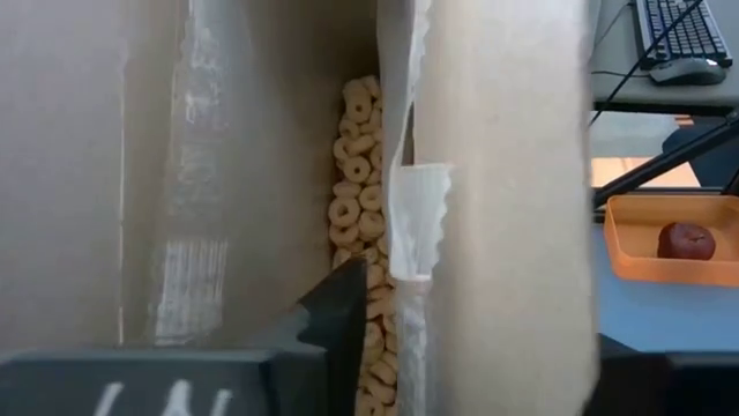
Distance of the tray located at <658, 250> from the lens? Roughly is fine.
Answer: 55 cm
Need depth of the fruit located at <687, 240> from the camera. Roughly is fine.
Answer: 52 cm
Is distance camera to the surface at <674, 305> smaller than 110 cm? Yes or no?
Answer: yes
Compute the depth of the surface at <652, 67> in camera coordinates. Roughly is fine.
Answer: 80 cm
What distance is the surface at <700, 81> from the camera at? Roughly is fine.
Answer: 76 cm
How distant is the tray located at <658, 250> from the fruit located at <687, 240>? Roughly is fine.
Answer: 4 cm
